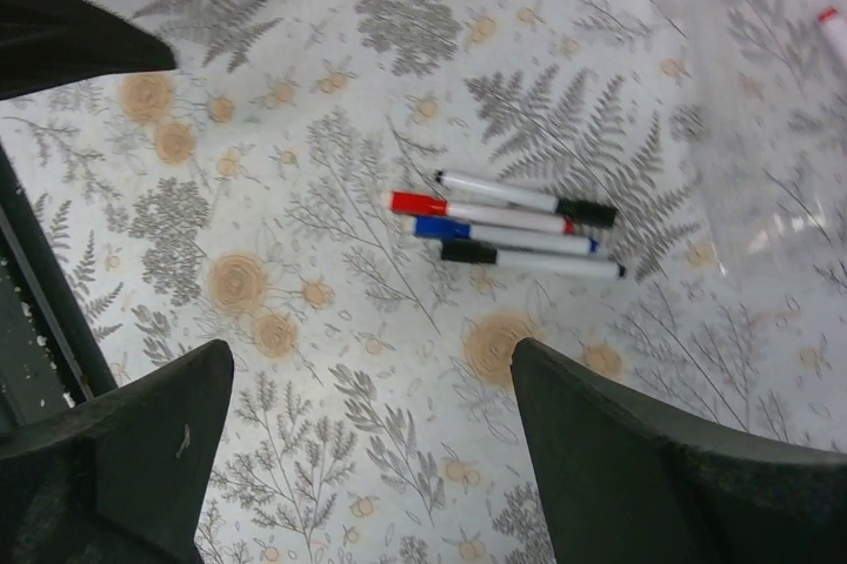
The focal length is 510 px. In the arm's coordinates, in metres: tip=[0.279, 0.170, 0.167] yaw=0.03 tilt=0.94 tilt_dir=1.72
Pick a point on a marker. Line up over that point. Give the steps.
Marker: pixel (592, 214)
Going straight down, the gripper lands at: (421, 332)
Error right in the image ~ 0.097 m
Error up in the image ~ 0.066 m
Image right, in the arm's axes = (cos(yaw), sin(yaw)) = (cos(0.03), sin(0.03)) = (1.000, 0.030)
Image up, in the arm's axes = (-sin(yaw), cos(yaw)) = (-0.030, 1.000)
Move = error right * image right + error up * image up = 0.097 * (1.000, 0.030) + 0.066 * (-0.030, 1.000) = (0.095, 0.069) m
Target = tip + move = (0.279, 0.170) + (0.095, 0.069) = (0.374, 0.239) m
Distance to move = sqrt(0.095**2 + 0.069**2) = 0.117 m
Lined up already (within 0.02 m)? 0.117 >= 0.02, so no
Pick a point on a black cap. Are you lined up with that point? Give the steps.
Black cap: pixel (461, 252)
Going straight down, the gripper lands at: (421, 332)
Error right in the image ~ 0.024 m
Error up in the image ~ 0.047 m
Image right, in the arm's axes = (cos(yaw), sin(yaw)) = (cos(0.03), sin(0.03)) = (1.000, 0.030)
Image up, in the arm's axes = (-sin(yaw), cos(yaw)) = (-0.030, 1.000)
Move = error right * image right + error up * image up = 0.024 * (1.000, 0.030) + 0.047 * (-0.030, 1.000) = (0.023, 0.048) m
Target = tip + move = (0.279, 0.170) + (0.023, 0.048) = (0.302, 0.218) m
Distance to move = sqrt(0.023**2 + 0.048**2) = 0.053 m
Lined up (within 0.02 m)? 0.053 >= 0.02, so no
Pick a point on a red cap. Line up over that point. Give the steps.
Red cap: pixel (412, 205)
Going straight down, the gripper lands at: (421, 332)
Error right in the image ~ -0.004 m
Error up in the image ~ 0.075 m
Image right, in the arm's axes = (cos(yaw), sin(yaw)) = (cos(0.03), sin(0.03)) = (1.000, 0.030)
Image up, in the arm's axes = (-sin(yaw), cos(yaw)) = (-0.030, 1.000)
Move = error right * image right + error up * image up = -0.004 * (1.000, 0.030) + 0.075 * (-0.030, 1.000) = (-0.006, 0.075) m
Target = tip + move = (0.279, 0.170) + (-0.006, 0.075) = (0.273, 0.245) m
Distance to move = sqrt((-0.006)**2 + 0.075**2) = 0.075 m
Lined up already (within 0.02 m)? 0.075 >= 0.02, so no
